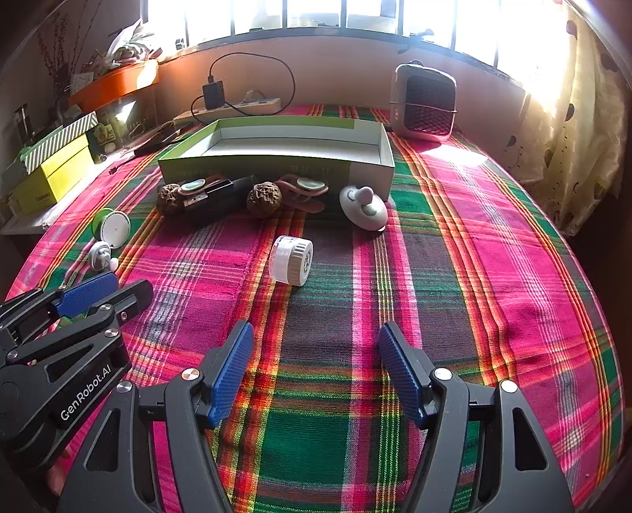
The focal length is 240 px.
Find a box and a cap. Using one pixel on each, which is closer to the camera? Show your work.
Box: at (367, 168), depth: about 18.7 cm
Cap: at (291, 261), depth: about 12.8 cm
Compare the depths: 12.8 < 18.7
Closer to the camera: cap
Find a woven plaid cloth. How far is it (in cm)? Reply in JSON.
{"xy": [454, 245], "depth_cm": 17.1}
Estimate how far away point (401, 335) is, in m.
0.099
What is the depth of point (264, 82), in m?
0.479
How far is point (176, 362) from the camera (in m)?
0.109
